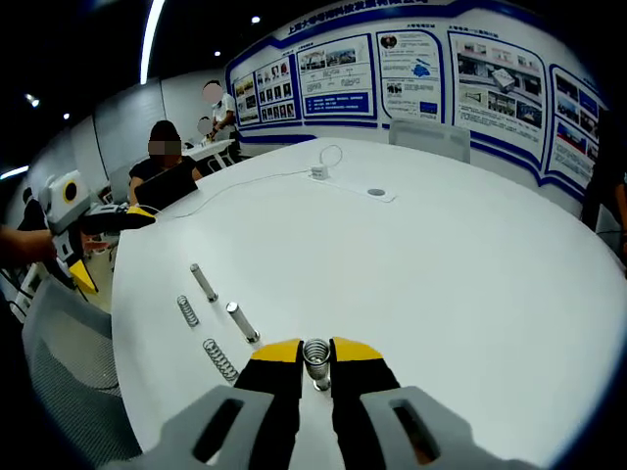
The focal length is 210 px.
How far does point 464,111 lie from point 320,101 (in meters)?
1.800

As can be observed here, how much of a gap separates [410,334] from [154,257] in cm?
47.6

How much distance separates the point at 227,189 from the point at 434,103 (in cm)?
197.6

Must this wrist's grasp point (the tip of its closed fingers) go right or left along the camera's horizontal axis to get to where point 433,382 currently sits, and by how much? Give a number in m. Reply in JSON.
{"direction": "right", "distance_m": 0.104}

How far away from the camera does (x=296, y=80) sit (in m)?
2.285

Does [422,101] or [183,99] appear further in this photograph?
[183,99]

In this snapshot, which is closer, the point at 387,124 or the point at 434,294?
the point at 434,294

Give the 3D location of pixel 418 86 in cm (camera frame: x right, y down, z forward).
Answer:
(97.9, -150.4, 138.2)

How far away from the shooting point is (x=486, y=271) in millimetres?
228

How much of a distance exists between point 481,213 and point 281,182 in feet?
1.712

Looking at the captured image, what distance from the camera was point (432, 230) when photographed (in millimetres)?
321

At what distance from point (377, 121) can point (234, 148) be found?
5.825 ft

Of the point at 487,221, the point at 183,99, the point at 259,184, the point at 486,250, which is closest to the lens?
the point at 486,250

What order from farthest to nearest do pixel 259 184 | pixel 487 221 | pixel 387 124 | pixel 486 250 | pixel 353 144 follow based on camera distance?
pixel 387 124 → pixel 353 144 → pixel 259 184 → pixel 487 221 → pixel 486 250

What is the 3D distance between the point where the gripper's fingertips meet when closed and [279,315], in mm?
110

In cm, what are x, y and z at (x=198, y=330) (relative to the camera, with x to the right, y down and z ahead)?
(-14.6, 10.8, 20.6)

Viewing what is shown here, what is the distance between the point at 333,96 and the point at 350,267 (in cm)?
261.7

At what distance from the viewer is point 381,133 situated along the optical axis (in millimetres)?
2003

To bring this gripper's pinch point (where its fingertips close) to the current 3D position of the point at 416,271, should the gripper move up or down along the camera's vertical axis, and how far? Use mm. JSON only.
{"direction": "up", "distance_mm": 22}

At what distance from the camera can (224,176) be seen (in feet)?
2.303

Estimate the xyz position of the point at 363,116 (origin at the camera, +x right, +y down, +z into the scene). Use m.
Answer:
(0.539, -1.460, 2.018)

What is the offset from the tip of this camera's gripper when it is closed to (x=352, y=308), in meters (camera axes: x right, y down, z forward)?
(0.035, 0.013, 0.095)

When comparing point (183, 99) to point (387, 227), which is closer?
point (387, 227)

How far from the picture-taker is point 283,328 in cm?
20.8

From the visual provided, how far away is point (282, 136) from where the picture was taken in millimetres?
3181

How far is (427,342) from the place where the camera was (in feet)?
0.565

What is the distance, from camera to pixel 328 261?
11.27 inches
